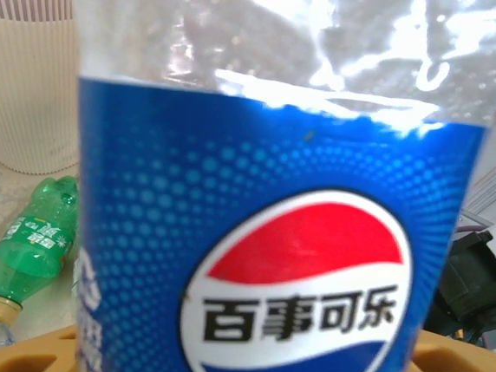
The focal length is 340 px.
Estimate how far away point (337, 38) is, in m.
0.05
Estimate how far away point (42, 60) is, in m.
0.32
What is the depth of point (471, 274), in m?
0.33
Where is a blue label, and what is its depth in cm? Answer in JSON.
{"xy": [263, 251], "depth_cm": 4.7}
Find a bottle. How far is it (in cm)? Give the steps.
Position in the image: (28, 259)
Edges: (3, 234), (60, 271)
Apparent size = sqrt((60 - 3)**2 + (271 - 234)**2) = 68 px
True size ~ 6.0 cm
Distance from the camera = focal length * true size / apparent size = 340 * 6.0 / 68 = 30.0 cm
